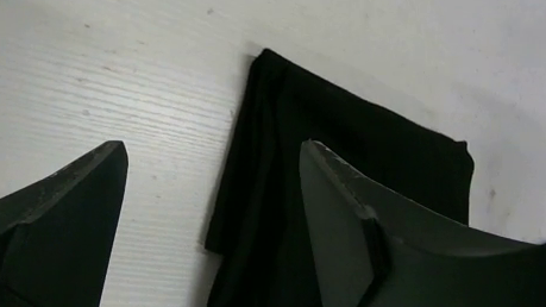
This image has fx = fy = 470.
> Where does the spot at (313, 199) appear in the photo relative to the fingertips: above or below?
below
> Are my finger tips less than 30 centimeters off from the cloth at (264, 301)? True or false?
true
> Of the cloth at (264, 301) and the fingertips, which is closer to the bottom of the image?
the cloth at (264, 301)
